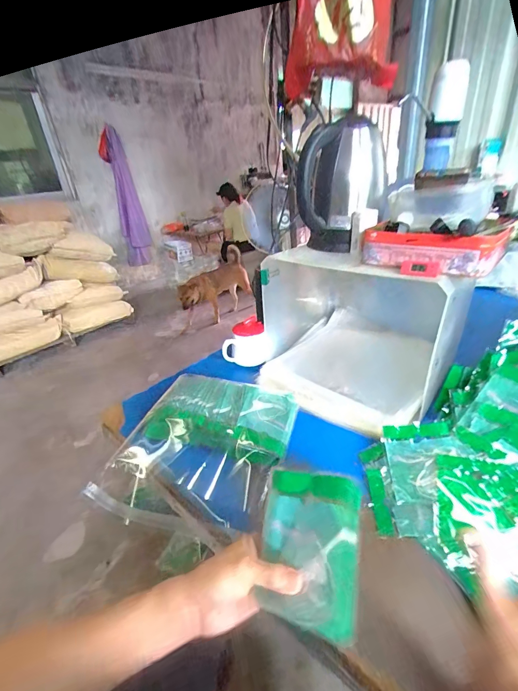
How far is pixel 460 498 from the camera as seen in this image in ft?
1.488

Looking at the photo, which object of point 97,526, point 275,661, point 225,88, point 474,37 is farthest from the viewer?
point 225,88

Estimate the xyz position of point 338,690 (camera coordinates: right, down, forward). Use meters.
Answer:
(0.199, 0.864, 0.818)

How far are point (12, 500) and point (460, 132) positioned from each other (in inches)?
86.81

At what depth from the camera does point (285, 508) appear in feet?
1.228

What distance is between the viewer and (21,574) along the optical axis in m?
1.179

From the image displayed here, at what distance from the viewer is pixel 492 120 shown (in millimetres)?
1036

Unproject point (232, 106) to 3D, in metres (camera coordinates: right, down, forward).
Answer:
(-0.189, -1.729, 2.360)

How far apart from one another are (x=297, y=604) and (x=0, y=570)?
1436mm

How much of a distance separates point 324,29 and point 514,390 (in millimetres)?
726

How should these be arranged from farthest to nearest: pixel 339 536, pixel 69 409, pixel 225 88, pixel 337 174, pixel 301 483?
pixel 225 88
pixel 69 409
pixel 337 174
pixel 301 483
pixel 339 536

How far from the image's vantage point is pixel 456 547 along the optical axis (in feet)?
1.343

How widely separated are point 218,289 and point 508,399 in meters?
2.468

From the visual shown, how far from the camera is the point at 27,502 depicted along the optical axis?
136.5 cm

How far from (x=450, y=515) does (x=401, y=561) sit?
0.096 metres

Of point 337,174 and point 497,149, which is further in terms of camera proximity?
point 497,149

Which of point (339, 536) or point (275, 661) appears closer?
point (339, 536)

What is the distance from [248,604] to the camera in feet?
1.167

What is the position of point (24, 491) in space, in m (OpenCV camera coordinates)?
(-1.022, 0.638, 1.424)

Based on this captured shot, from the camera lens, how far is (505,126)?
1.029m

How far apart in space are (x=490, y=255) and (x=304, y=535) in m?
0.447

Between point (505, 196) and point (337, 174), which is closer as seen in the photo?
point (337, 174)

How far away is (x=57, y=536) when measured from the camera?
1.235m
